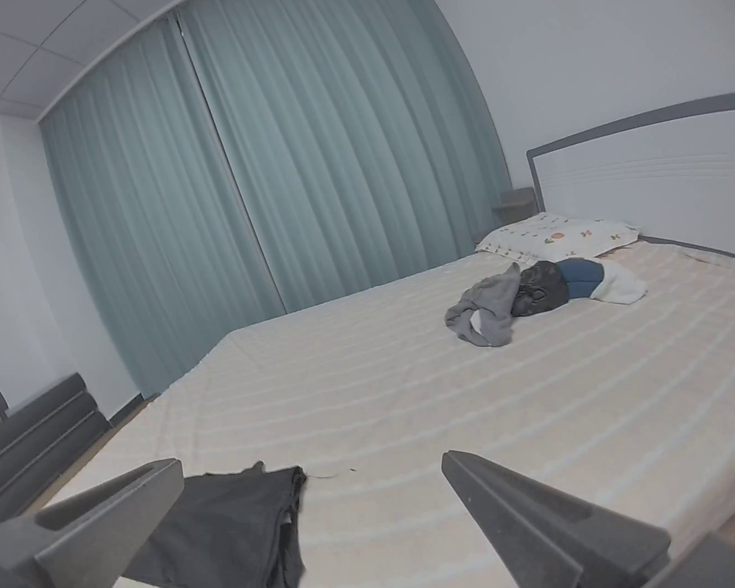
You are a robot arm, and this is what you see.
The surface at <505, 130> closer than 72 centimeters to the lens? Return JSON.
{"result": false}

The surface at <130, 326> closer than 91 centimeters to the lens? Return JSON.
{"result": false}

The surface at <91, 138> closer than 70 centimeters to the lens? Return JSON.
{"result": false}

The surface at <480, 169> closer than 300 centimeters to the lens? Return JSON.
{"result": true}

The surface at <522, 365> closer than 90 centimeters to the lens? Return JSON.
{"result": true}

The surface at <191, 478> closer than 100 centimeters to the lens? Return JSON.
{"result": true}

